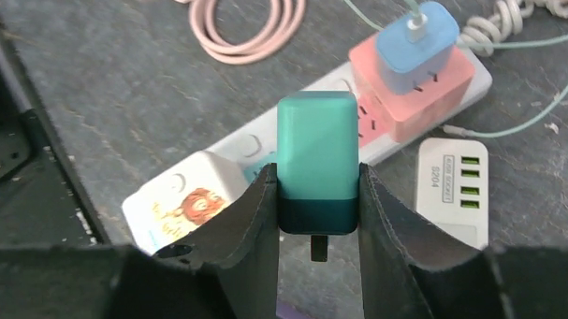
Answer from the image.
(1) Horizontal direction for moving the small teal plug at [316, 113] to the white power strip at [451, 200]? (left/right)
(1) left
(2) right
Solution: (2)
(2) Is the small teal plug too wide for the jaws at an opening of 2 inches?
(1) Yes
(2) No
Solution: (2)
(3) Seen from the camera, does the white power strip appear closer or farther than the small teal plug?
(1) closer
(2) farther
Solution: (2)
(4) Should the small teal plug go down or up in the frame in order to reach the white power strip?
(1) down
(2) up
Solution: (1)
